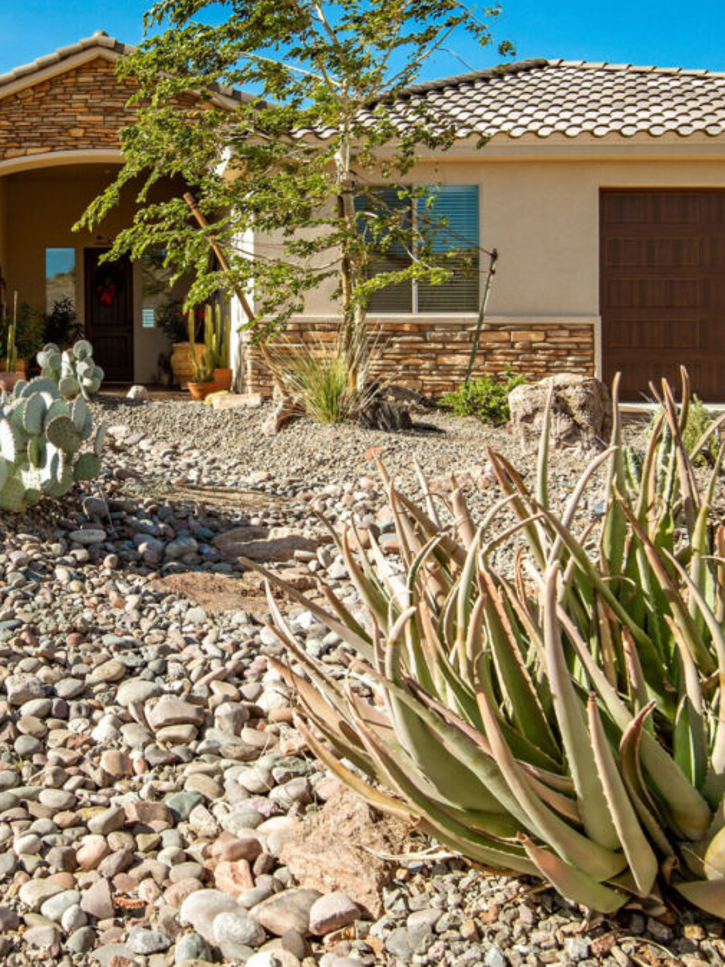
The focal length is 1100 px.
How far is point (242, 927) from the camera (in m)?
2.33
